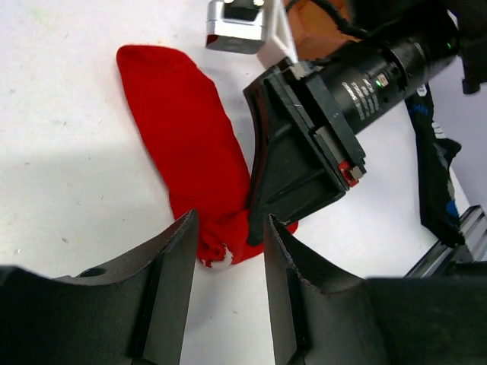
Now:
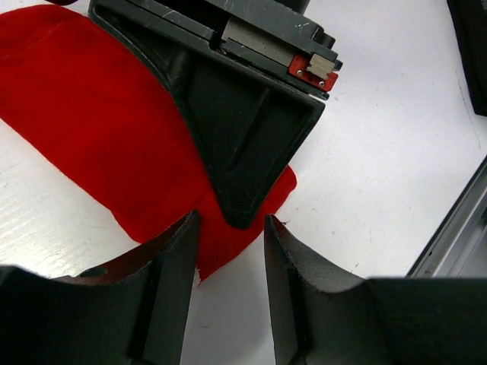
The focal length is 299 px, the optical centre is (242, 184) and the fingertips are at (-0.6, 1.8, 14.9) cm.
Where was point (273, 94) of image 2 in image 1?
[323, 174]
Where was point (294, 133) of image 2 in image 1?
[320, 200]
